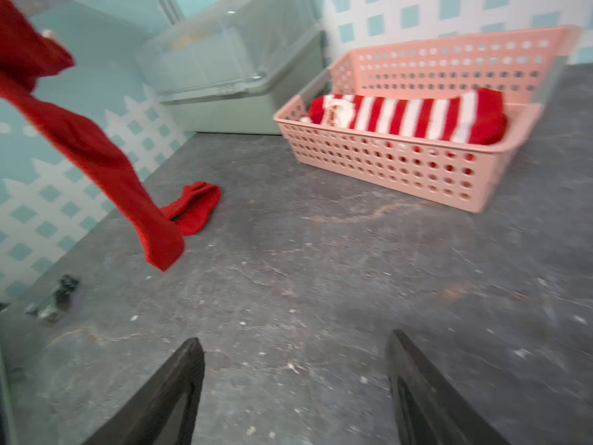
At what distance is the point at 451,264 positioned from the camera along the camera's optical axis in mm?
242

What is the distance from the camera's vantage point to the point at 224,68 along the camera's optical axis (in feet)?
1.464

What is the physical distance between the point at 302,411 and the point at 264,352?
6.0 cm

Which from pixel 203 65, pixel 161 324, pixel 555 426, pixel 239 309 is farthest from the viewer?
pixel 203 65

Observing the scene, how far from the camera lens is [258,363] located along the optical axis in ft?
0.798

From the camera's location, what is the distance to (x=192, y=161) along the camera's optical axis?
593mm

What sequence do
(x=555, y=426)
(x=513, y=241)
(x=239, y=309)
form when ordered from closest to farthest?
(x=555, y=426) < (x=513, y=241) < (x=239, y=309)

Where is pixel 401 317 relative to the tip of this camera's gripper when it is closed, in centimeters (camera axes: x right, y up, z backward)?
(9.6, -3.0, -13.1)

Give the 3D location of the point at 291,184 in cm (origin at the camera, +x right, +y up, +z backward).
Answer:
(-0.8, 5.8, -40.3)

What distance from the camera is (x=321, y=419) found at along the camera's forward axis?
0.658 ft

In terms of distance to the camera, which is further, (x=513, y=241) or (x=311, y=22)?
(x=311, y=22)

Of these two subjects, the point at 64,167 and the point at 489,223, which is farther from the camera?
the point at 64,167

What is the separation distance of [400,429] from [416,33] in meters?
0.576

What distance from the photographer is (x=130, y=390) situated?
0.271 metres

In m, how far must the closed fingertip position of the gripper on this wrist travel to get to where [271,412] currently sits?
0.157

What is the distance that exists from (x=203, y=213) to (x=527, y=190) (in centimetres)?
43.0

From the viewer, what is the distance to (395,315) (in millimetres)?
230

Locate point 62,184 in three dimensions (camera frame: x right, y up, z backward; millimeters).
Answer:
(-545, 82, -561)

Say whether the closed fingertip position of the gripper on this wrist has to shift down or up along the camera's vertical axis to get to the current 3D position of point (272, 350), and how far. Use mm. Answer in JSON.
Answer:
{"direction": "down", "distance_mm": 68}

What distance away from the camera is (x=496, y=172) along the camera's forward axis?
0.776ft

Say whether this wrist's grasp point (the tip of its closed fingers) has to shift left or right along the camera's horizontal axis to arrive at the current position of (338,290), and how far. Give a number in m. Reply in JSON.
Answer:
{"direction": "right", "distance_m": 0.045}

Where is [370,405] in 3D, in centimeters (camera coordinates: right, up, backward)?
(5.7, -13.1, -19.6)

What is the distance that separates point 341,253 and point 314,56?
0.422 m

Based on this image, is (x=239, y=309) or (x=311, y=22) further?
(x=311, y=22)

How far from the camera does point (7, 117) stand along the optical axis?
476 millimetres

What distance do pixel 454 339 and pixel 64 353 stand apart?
476 mm

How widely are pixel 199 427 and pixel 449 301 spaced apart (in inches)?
9.66
